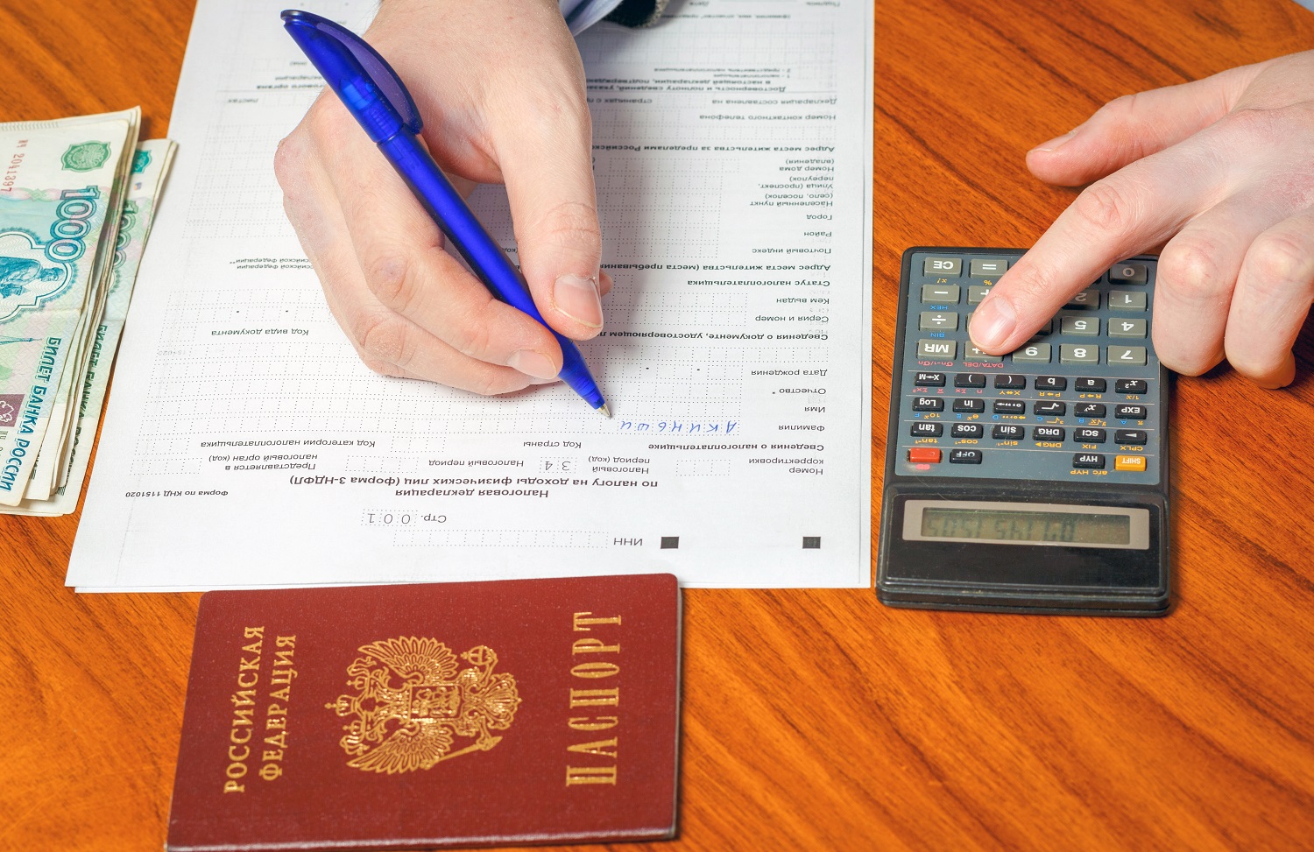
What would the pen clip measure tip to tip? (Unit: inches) I make the pen clip about 1.8 in.
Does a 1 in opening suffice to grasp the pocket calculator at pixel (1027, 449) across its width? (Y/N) N.
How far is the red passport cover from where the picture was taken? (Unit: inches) It's 14.2 in away.
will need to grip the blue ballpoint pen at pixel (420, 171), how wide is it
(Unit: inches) I'd estimate 0.3 in.
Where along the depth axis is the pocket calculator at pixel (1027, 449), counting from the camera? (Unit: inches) Approximately 15.0 in.
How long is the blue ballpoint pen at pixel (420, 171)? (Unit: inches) 5.3 in end to end.
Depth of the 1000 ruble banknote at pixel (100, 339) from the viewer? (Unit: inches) 16.9 in, roughly.
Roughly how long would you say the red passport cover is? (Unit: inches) 4.9 in.
